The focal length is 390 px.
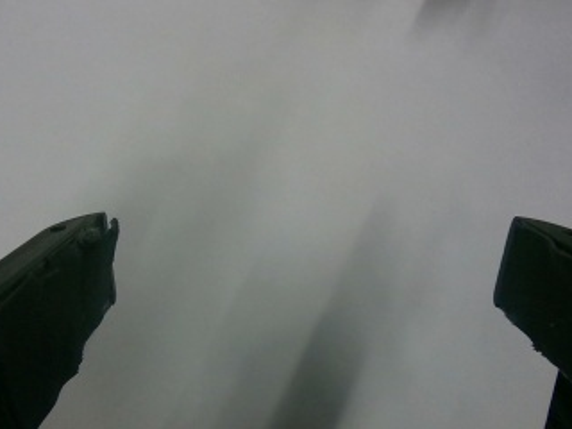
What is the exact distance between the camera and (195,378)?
0.136 metres

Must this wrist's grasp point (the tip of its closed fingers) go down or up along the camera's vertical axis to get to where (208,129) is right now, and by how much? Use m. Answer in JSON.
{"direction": "up", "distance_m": 0.045}

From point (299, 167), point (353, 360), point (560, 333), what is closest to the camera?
point (560, 333)

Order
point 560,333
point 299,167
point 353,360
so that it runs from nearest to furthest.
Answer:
point 560,333 → point 353,360 → point 299,167

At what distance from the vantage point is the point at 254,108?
0.173 metres

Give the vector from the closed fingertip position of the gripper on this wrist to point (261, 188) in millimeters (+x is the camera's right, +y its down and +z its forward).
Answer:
(-14, -18, 47)

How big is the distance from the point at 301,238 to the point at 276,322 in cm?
3.4

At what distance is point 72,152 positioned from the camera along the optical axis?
0.526 ft

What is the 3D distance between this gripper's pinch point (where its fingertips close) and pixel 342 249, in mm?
46

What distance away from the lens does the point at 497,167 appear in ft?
0.563

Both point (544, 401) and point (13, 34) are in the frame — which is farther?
point (13, 34)

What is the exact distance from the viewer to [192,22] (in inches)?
7.31

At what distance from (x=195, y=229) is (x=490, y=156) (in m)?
0.131

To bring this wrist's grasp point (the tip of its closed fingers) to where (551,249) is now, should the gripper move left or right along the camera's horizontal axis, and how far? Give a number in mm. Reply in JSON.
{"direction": "right", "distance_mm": 47}

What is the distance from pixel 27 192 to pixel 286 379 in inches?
5.01

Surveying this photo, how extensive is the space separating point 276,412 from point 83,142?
0.437 ft

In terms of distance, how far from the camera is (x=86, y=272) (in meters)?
0.078

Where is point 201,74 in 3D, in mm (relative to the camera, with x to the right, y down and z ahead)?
(-39, -65, 177)

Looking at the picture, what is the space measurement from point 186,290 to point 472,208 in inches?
4.76

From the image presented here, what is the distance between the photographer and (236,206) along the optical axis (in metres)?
0.158

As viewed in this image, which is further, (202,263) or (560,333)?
(202,263)

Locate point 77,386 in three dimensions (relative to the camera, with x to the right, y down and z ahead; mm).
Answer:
(-73, 61, 132)

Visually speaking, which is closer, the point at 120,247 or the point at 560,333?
the point at 560,333

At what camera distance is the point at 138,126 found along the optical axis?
6.55 inches

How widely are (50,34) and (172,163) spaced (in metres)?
0.092

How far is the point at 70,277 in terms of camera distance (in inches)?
2.85

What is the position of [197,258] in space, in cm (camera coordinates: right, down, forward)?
(-3.5, 1.7, 15.0)
